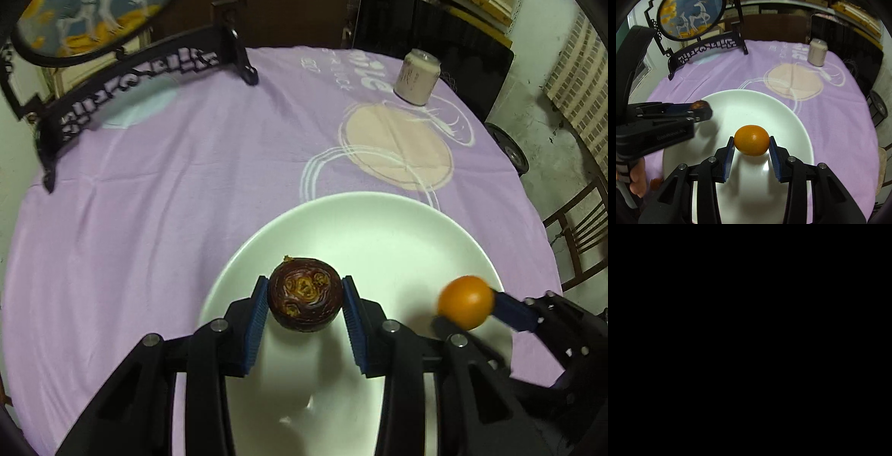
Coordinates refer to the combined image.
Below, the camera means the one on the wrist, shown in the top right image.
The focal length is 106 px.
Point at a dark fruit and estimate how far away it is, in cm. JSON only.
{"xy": [700, 104], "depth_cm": 15.1}
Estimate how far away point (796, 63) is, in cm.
30.1
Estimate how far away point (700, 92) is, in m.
0.27
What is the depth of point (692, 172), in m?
0.06
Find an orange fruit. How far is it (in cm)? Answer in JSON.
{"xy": [751, 139], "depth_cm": 10.2}
